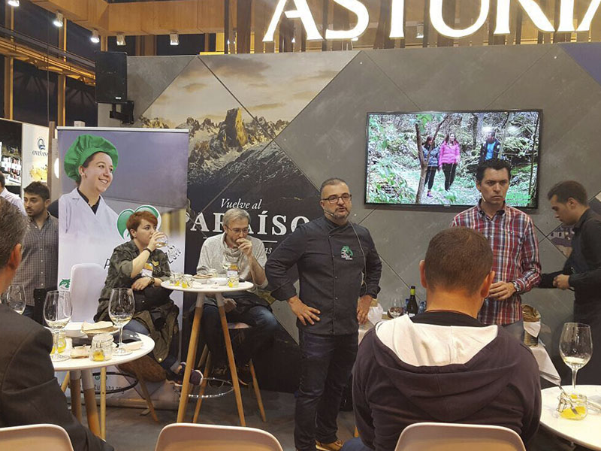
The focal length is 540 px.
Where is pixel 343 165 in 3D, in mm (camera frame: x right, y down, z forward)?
(371, -513, 4606)

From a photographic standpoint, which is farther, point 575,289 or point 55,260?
point 55,260

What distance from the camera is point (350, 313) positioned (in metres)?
3.35

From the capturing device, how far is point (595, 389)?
86.7 inches

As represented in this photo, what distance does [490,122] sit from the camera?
4259 mm

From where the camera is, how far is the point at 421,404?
1.46 meters

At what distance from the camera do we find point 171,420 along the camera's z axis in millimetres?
4084

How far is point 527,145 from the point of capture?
4.20 meters

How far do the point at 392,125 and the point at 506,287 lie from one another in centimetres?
187

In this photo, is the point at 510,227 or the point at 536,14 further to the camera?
the point at 536,14

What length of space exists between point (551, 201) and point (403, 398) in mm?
3195

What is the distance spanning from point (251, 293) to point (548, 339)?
8.02ft

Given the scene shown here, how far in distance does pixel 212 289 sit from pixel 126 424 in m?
1.33

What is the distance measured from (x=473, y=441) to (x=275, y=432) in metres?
2.69

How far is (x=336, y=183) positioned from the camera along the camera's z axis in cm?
338

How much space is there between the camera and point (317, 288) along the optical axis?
3331 mm

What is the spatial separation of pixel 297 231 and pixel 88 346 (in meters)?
1.42

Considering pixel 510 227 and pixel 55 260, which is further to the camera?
pixel 55 260

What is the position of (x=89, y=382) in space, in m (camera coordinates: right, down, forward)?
(-1.03, 0.77, 2.63)

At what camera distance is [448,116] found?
4.35 m

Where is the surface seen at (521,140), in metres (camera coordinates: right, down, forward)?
(1.74, -0.67, 4.21)
